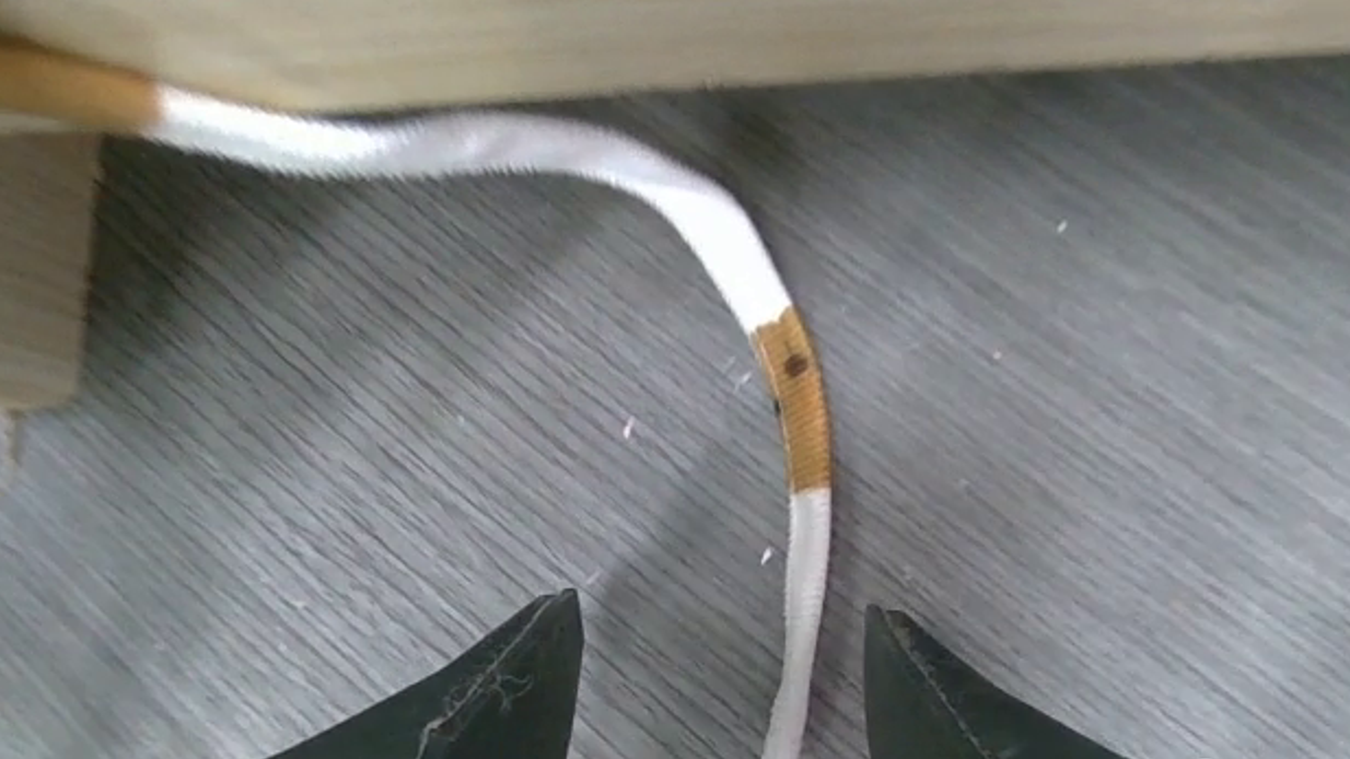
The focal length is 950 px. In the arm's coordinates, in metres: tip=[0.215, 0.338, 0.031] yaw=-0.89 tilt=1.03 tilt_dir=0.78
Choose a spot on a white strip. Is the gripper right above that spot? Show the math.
White strip: at (810, 504)
Spot straight below the gripper: (737, 627)
Offset right in the picture ~ 0.013 m
Offset up in the picture ~ 0.021 m
Picture right, in the arm's axes = (cos(yaw), sin(yaw)) = (cos(-0.89), sin(-0.89)) = (0.629, -0.777)
Picture up, in the arm's axes = (-sin(yaw), cos(yaw)) = (0.777, 0.629)
Move = offset right * picture right + offset up * picture up = 0.013 * (0.629, -0.777) + 0.021 * (0.777, 0.629) = (0.024, 0.003) m
Goal = tip + move = (0.215, 0.338) + (0.024, 0.003) = (0.239, 0.341) m
Distance to move = sqrt(0.024**2 + 0.003**2) = 0.024 m
Lined up (within 0.02 m)? 0.024 >= 0.02, so no
